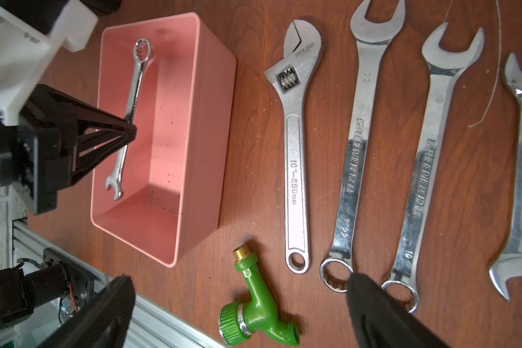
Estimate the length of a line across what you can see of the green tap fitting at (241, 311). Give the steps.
Real size ≈ 6.7 cm
Opposite edges: (219, 324), (271, 294)
Apparent size = √((271 − 219)² + (324 − 294)²) = 60 px
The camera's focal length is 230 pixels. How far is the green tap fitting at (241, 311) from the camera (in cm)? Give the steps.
Distance from the camera = focal length × real size ÷ apparent size = 230 × 6.7 ÷ 60 = 25.7 cm
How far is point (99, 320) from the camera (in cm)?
7.0
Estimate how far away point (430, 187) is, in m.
0.187
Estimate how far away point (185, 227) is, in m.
0.229
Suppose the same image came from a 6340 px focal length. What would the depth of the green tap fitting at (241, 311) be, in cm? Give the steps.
Distance from the camera = focal length × real size ÷ apparent size = 6340 × 6.7 ÷ 60 = 708.0 cm
